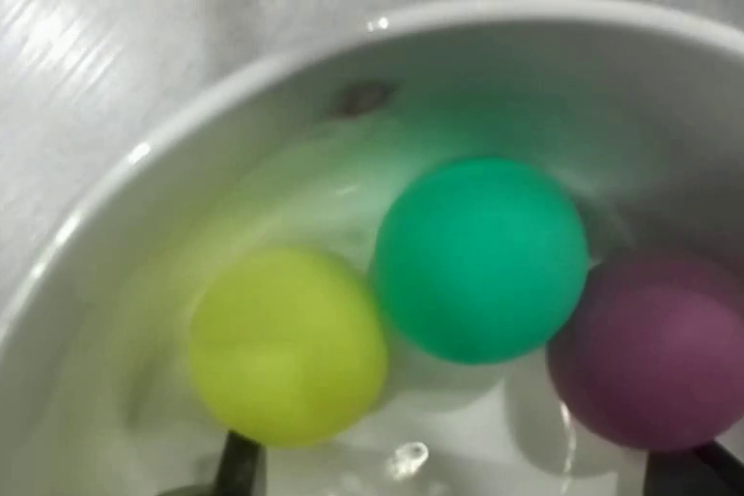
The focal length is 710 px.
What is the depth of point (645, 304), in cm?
13.3
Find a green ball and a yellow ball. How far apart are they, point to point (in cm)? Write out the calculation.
Green ball: at (482, 261), depth: about 12.5 cm
Yellow ball: at (287, 344), depth: about 13.7 cm
Difference across the image: about 3.8 cm
Depth difference = 13.7 - 12.5 = 1.2 cm
Distance = sqrt(difference across the image^2 + depth difference^2) = sqrt(3.8^2 + 1.2^2) = 4.0 cm
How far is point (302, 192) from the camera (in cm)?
14.5
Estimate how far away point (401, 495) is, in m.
0.184
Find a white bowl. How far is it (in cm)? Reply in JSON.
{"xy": [14, 328], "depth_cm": 10.6}
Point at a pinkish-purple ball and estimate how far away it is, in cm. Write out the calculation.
Position in the image: (655, 351)
Opposite edges: (613, 442), (714, 263)
Apparent size = sqrt((714 - 613)^2 + (442 - 263)^2) = 206 px
Real size: about 4.0 cm
Depth = focal length * real size / apparent size = 710 * 4.0 / 206 = 13.8 cm
